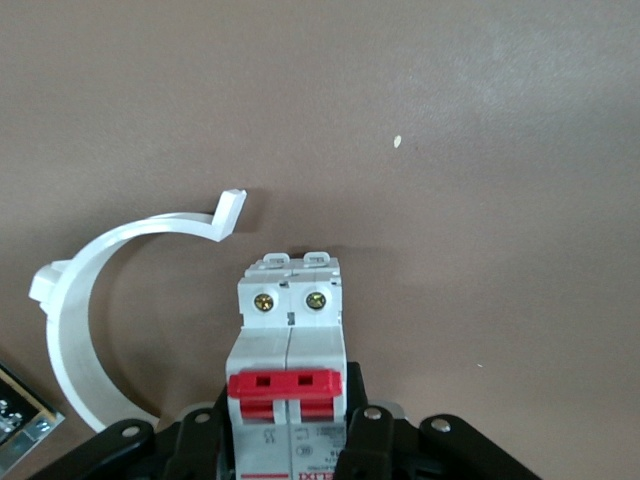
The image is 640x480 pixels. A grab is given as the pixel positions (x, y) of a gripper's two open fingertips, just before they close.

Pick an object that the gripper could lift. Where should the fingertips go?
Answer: [[85, 218], [157, 259]]

